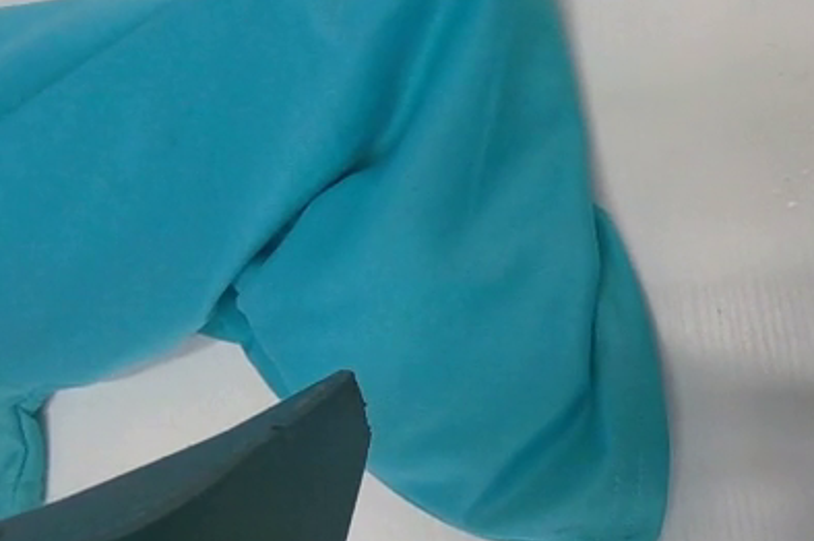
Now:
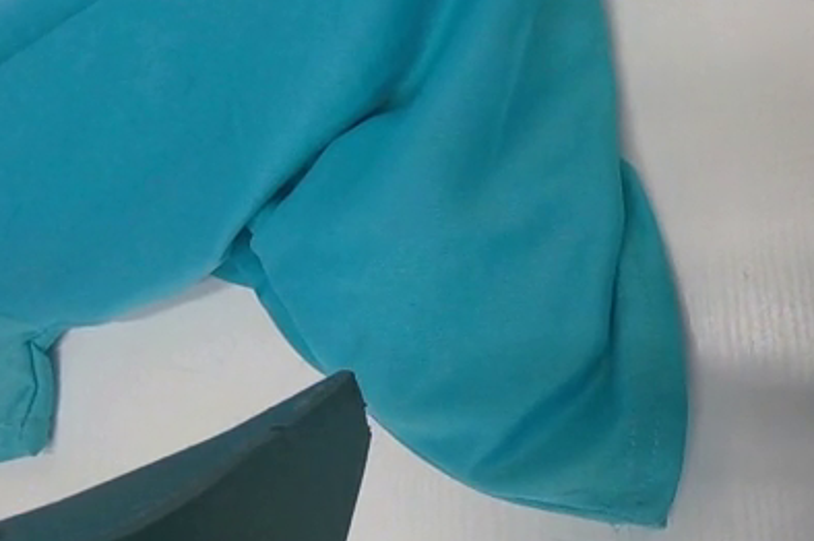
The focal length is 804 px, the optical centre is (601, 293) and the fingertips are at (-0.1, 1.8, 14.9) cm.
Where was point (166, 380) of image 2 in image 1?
[156, 438]
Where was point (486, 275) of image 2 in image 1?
[468, 324]
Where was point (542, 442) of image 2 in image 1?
[530, 484]
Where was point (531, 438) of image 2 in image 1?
[520, 480]
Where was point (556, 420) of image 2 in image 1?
[543, 461]
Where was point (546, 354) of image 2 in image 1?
[530, 397]
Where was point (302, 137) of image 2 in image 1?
[283, 196]
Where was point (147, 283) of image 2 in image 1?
[134, 344]
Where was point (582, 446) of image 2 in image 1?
[570, 486]
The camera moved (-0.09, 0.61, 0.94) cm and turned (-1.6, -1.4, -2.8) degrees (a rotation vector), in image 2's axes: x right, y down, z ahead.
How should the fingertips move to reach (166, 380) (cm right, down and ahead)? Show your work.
Same point in image 1: (156, 438)
Lens distortion: small
Without the rotation = (156, 438) rotated by (1.6, 1.4, 2.8) degrees = (177, 392)
Parallax in y = 392 − 380 = 12 px
Pixels from centre = 392 − 293 = 99 px
Depth = (focal length × move down − pixels from centre × move ahead) / parallax = (804 × 0.61 − 99 × 0.94) / 12 = (490.44 − 93.06) / 12 = 397.38 / 12 = 33.1 cm
Right of the camera = (x − centre x) × depth / focal length = (166 − 601) × 33.1 / 804 = -17.9 cm
Down from the camera = (y − centre y) × depth / focal length = (380 − 293) × 33.1 / 804 = 3.6 cm
From the fingertips = (right, down, depth) − fingertips = (-17.9, 3.6, 33.1) − (-0.1, 1.8, 14.9) = (-17.8, 1.8, 18.2) cm
Between the fingers? no
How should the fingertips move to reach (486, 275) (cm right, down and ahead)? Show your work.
Same point in image 1: (468, 324)
Lens distortion: small
Without the rotation = (468, 324) rotated by (1.6, 1.4, 2.8) degrees = (487, 295)
Parallax in y = 295 − 275 = 20 px
Pixels from centre = 295 − 293 = 2 px
Depth = (focal length × move down − pixels from centre × move ahead) / parallax = (804 × 0.61 − 2 × 0.94) / 20 = (490.44 − 1.88) / 20 = 488.56 / 20 = 24.4 cm
Right of the camera = (x − centre x) × depth / focal length = (486 − 601) × 24.4 / 804 = -3.5 cm
Down from the camera = (y − centre y) × depth / focal length = (275 − 293) × 24.4 / 804 = -0.5 cm
From the fingertips = (right, down, depth) − fingertips = (-3.5, -0.5, 24.4) − (-0.1, 1.8, 14.9) = (-3.4, -2.3, 9.5) cm
Between the fingers? no
